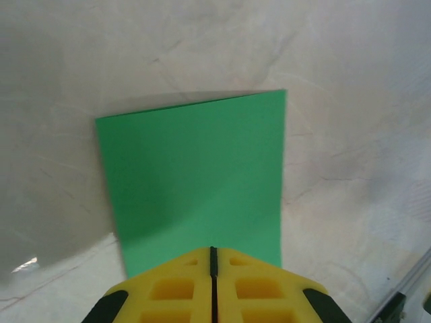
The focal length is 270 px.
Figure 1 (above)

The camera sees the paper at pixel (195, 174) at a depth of 11.5 centimeters.
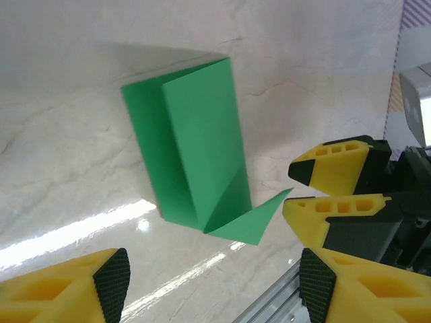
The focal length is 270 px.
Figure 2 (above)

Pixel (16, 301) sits 6.0 centimeters from the camera.
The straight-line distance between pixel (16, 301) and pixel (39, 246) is 8.9 centimeters.
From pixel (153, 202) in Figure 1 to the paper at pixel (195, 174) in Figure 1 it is 2.1 centimeters.
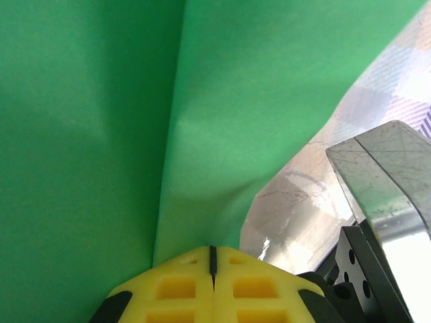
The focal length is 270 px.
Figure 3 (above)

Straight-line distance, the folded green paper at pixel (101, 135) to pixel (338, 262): 13.0 centimeters.
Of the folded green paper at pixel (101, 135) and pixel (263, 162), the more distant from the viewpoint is pixel (263, 162).
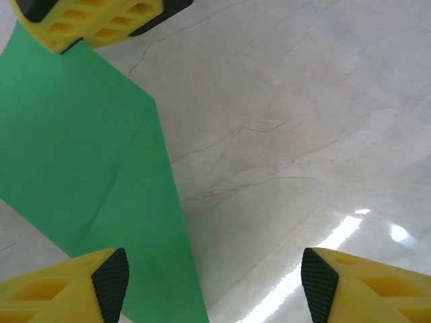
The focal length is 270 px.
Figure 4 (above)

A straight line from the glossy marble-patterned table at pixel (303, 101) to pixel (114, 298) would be 15.4 centimeters long.
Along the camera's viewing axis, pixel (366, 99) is 17.4 centimeters out.
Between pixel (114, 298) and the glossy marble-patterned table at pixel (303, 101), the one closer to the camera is pixel (114, 298).
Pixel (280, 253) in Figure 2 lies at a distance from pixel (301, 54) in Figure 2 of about 23.5 centimeters.
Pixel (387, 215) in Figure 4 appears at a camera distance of 16.4 centimeters.
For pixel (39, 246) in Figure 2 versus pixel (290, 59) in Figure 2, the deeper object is pixel (290, 59) in Figure 2.
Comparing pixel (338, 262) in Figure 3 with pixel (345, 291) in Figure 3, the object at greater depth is pixel (338, 262) in Figure 3.
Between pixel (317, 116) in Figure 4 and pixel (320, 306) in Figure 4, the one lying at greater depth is pixel (317, 116) in Figure 4.
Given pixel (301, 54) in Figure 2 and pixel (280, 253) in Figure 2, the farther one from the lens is pixel (280, 253) in Figure 2.
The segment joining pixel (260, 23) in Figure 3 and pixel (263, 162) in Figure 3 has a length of 4.5 centimeters.
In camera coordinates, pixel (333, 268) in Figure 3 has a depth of 31.5 centimeters.
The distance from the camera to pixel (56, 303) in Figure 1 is 9.4 centimeters.
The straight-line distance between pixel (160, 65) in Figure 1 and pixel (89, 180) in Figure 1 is 4.7 centimeters.
